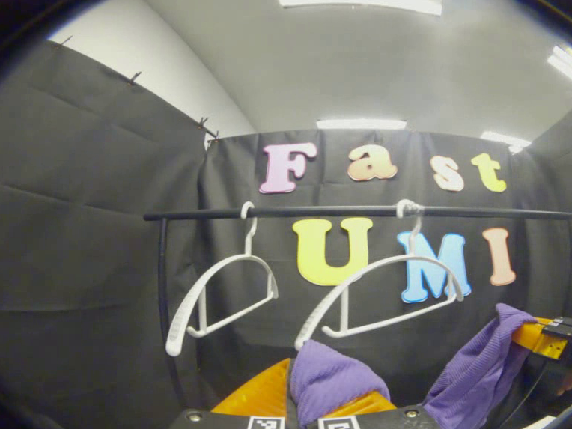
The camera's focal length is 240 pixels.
- camera range to the spot at pixel <224, 257>: 103 cm.
- camera range to the spot at pixel <244, 263>: 97 cm.
- camera range to the spot at pixel <130, 313>: 72 cm.
- camera range to the black horizontal rail located at <357, 213>: 36 cm.
- camera range to the spot at pixel <93, 239>: 67 cm.
- camera range to the spot at pixel <454, 165>: 97 cm.
- 3D dist the spot at pixel <454, 165> to the black horizontal rail located at <357, 213>: 99 cm.
- the spot at pixel <257, 367> ↔ the spot at pixel <130, 313> distance: 55 cm.
